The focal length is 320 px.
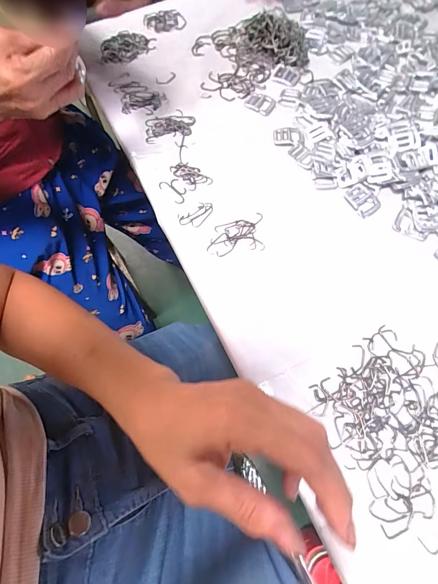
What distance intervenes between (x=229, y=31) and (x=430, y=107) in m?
0.40

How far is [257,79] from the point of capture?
1.792 ft

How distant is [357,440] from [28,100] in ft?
1.46

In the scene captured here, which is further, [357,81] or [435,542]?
[357,81]

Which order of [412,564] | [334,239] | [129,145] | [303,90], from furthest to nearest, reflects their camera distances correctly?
[303,90], [129,145], [334,239], [412,564]

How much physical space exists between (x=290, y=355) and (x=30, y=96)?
0.35 metres

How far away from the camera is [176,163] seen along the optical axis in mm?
460

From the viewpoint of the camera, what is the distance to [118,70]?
546 mm

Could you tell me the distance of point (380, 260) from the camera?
402 millimetres

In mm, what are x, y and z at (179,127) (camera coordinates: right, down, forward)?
(-59, -248, 486)

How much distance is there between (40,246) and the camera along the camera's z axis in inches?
20.26

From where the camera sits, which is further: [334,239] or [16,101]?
[334,239]

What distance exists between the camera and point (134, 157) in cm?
46.3

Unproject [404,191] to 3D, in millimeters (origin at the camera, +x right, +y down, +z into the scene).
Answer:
(248, -134, 431)

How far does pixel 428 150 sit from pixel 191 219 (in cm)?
34.3

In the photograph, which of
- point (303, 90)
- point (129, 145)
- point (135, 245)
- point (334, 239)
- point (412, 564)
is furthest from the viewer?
point (135, 245)

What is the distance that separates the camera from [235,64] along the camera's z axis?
1.867 ft

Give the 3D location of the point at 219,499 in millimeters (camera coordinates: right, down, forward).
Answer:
(0, 102, 159)

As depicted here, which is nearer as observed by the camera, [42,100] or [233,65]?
[42,100]

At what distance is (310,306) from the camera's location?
374 millimetres

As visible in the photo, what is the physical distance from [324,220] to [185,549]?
429 mm

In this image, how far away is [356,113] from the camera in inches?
19.10

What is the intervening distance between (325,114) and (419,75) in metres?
0.19
